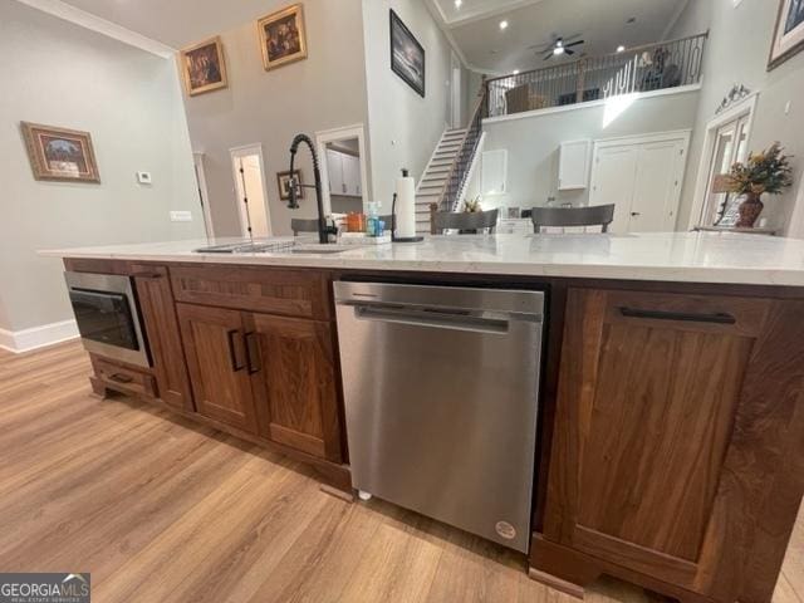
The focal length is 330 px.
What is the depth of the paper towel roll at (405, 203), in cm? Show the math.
Endpoints: (404, 175), (405, 238)
Real span ≈ 28.2 cm
Apparent span = √((405 − 404)² + (238 − 175)²) = 63 px
Distance = focal length × real span ÷ apparent span = 330 × 28.2 ÷ 63 = 147.7 cm
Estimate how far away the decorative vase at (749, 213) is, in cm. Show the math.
Endpoints: (758, 193), (741, 228)
Real span ≈ 34.3 cm
Apparent span = √((758 − 741)² + (228 − 193)²) = 39 px
Distance = focal length × real span ÷ apparent span = 330 × 34.3 ÷ 39 = 290.2 cm
